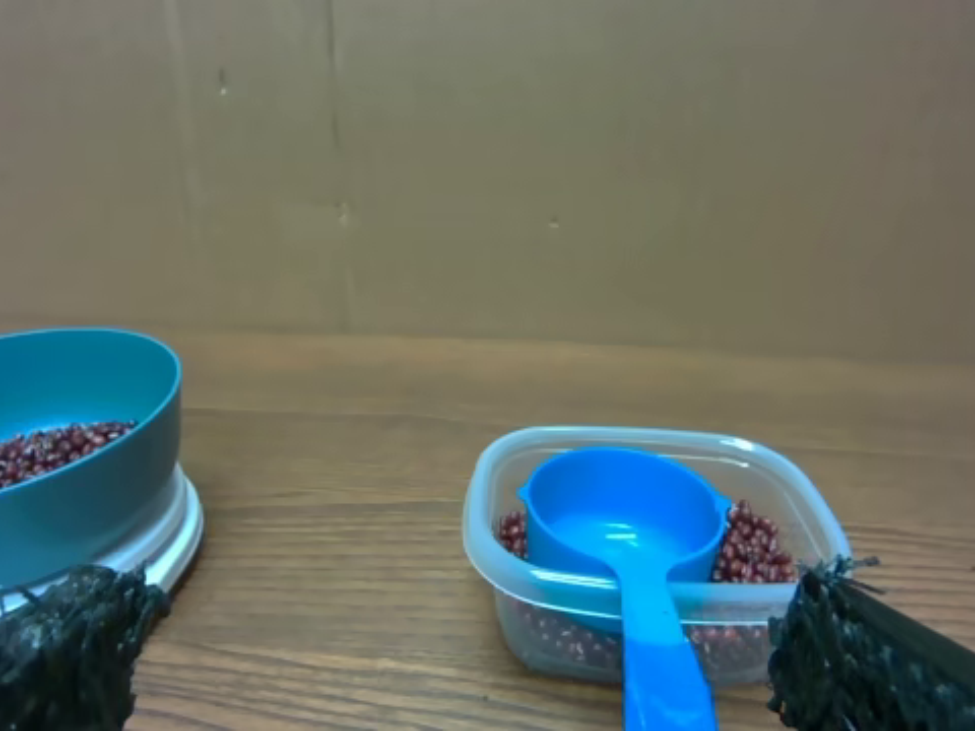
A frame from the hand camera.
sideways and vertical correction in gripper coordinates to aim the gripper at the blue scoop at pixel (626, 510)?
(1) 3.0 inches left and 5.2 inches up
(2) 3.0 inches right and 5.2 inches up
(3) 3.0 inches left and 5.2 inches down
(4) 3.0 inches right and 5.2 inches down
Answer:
4
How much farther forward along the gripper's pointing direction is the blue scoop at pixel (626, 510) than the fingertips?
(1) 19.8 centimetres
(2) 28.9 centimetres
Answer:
1
